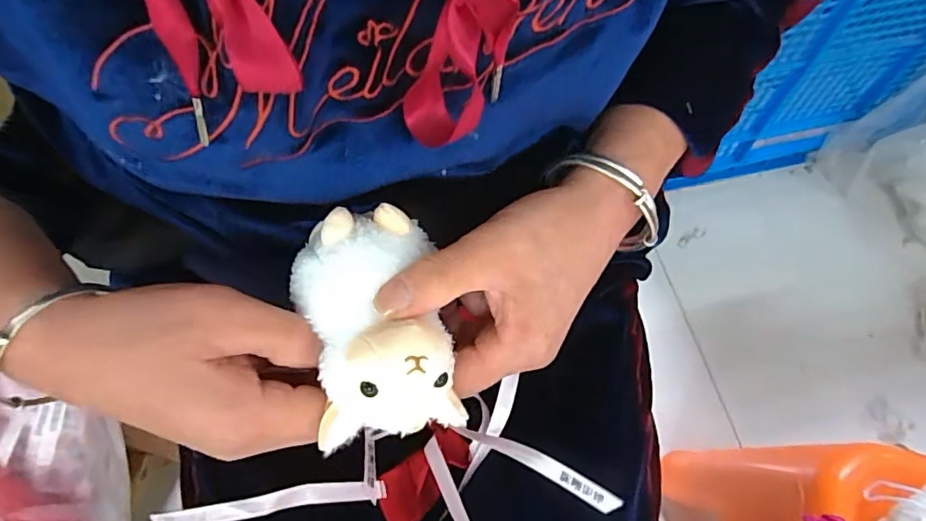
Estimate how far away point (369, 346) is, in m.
0.227
